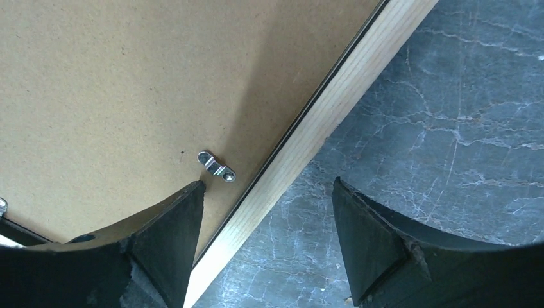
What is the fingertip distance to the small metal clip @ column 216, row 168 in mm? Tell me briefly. The distance separating the small metal clip @ column 216, row 168 from the fingertips is 29 mm.
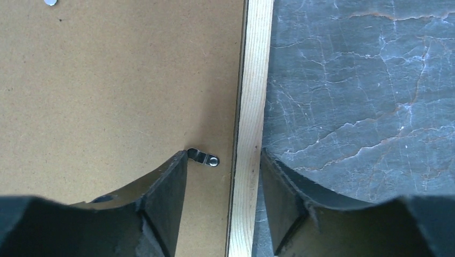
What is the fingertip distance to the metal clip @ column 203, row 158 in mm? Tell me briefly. The distance separating the metal clip @ column 203, row 158 from the fingertips is 18 mm.
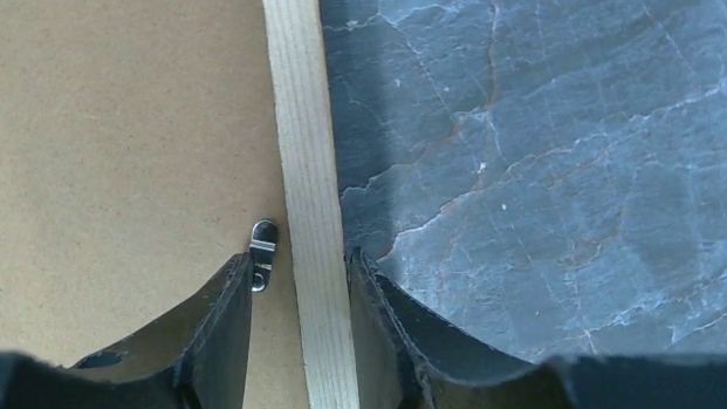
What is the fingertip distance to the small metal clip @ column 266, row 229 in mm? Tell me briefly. The distance separating the small metal clip @ column 266, row 229 from the fingertips is 16 mm.
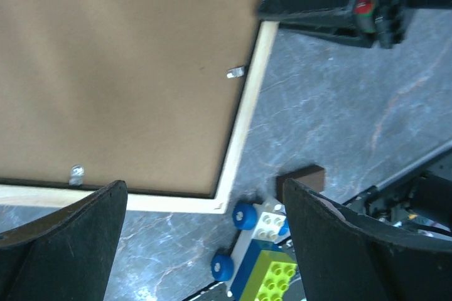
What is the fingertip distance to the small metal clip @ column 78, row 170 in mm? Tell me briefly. The distance separating the small metal clip @ column 78, row 170 from the fingertips is 120 mm.
